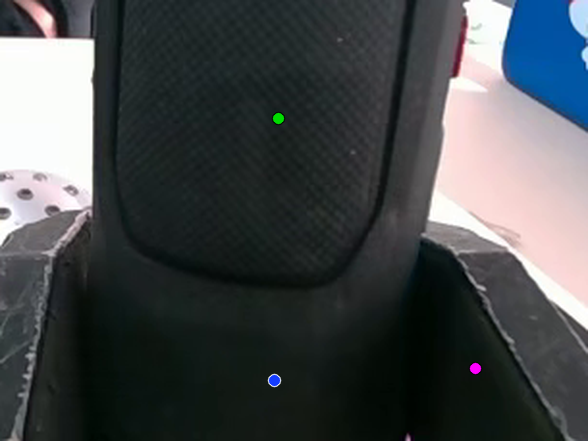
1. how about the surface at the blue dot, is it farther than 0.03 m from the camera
Yes.
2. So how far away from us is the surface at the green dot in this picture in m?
0.063
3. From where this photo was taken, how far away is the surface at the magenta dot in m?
0.072
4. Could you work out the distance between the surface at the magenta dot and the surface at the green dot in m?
0.029
